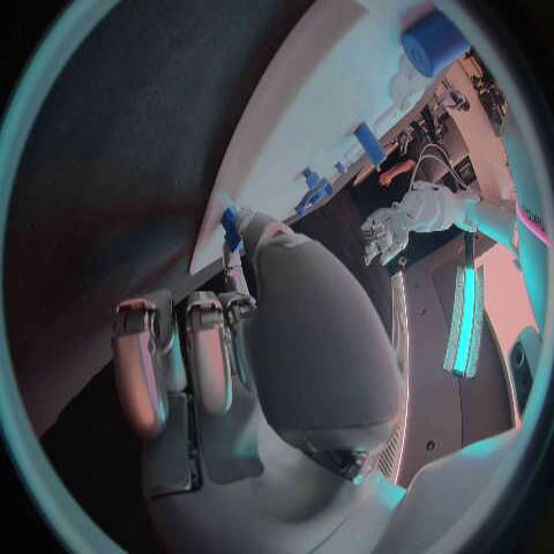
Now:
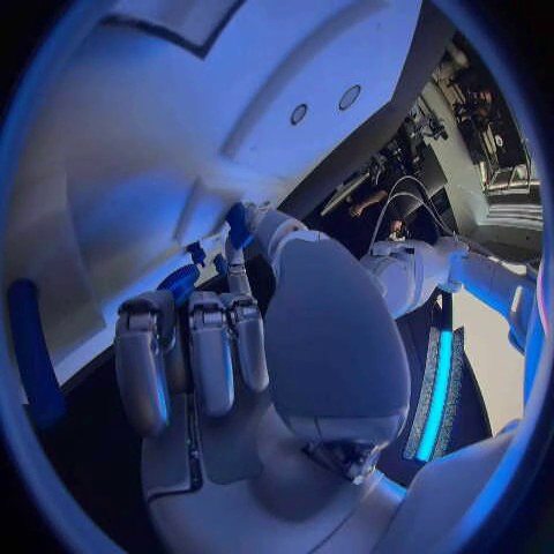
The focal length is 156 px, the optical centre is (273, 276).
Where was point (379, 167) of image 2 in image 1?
[407, 137]
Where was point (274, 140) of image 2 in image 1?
[383, 124]
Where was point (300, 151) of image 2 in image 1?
[384, 128]
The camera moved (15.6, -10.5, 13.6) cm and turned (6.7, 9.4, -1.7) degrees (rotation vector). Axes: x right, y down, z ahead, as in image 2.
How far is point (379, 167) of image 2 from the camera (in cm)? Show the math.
Match in image 1: (407, 137)
Lens distortion: too large to triangulate
Depth by eye: about 90.4 cm
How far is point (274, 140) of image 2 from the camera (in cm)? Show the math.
Match in image 1: (383, 124)
Lens distortion: too large to triangulate
Depth by eye: about 8.5 cm
